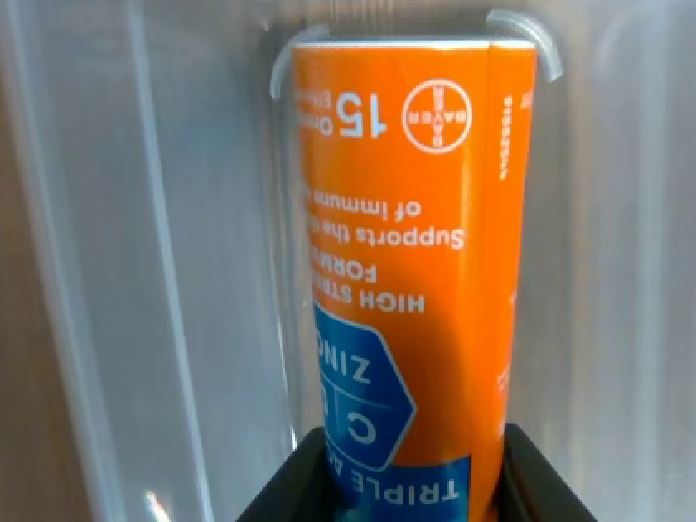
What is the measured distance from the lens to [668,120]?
0.18 meters

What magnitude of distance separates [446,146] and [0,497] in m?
0.31

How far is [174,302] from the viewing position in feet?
0.78

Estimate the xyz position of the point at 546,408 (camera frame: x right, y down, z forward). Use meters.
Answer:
(0.081, 0.060, 0.211)

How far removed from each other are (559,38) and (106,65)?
170 mm

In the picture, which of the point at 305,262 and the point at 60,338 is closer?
the point at 305,262

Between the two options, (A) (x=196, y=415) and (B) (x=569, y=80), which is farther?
(A) (x=196, y=415)

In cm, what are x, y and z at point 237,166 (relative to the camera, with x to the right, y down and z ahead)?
(-4.2, -3.7, 21.7)

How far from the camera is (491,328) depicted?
0.07m

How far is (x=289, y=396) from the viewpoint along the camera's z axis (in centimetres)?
23.4

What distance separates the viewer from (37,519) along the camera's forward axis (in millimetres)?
281

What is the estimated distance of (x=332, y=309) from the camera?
6.9 cm

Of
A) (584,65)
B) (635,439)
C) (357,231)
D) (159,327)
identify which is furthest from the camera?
(159,327)

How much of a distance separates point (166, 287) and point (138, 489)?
10.2 cm

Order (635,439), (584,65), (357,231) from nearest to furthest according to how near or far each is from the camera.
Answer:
(357,231) < (584,65) < (635,439)

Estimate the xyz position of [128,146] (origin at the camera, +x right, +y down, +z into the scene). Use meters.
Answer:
(-0.086, -0.045, 0.226)

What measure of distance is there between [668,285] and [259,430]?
18.0 cm

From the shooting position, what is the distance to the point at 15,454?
0.27m

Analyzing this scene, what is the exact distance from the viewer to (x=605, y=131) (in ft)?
0.60

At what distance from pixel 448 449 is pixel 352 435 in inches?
0.50

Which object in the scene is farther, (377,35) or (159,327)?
(159,327)

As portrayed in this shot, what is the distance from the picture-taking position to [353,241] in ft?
0.21

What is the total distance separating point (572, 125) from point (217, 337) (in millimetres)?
166
